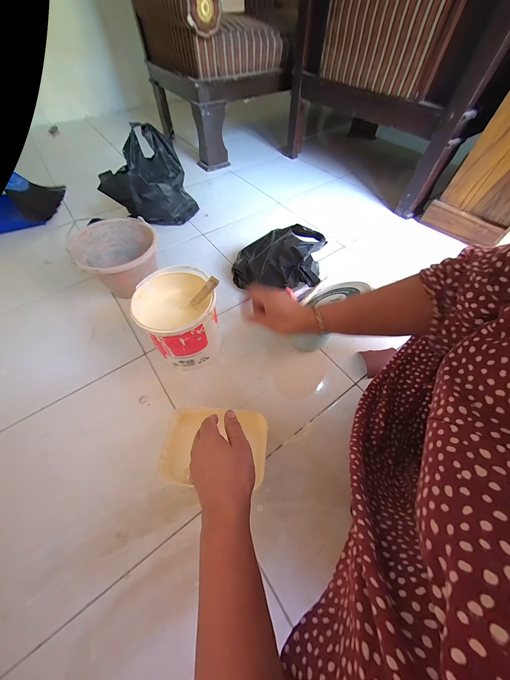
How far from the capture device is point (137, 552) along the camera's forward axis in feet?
1.343

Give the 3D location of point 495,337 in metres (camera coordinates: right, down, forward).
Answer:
(0.218, -0.002, 0.209)

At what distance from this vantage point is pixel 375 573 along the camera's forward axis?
0.194 metres

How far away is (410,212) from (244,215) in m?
0.682

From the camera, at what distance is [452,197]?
81.2 cm

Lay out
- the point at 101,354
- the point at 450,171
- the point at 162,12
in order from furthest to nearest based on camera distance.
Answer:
the point at 450,171 → the point at 162,12 → the point at 101,354

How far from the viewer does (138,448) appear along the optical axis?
51.0 centimetres

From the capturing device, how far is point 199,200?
1.000 metres

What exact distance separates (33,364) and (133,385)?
30.1 cm

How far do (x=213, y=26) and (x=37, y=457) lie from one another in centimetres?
142.2

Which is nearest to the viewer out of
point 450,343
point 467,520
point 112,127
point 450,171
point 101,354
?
point 467,520

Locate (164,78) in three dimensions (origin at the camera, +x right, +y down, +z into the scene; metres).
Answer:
(-0.417, -1.209, 1.064)

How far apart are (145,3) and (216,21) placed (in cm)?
34.9

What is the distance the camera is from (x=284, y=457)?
0.492 metres

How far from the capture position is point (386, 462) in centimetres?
36.5

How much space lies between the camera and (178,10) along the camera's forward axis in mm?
806

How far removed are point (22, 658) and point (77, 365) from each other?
1.718 feet

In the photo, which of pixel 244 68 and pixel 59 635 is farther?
pixel 244 68

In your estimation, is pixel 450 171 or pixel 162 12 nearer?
pixel 162 12

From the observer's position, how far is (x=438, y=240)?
926 millimetres

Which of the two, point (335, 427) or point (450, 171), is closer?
point (335, 427)

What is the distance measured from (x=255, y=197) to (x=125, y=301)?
709 millimetres

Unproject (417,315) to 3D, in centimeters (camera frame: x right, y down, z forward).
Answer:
(22.6, -3.4, 32.0)
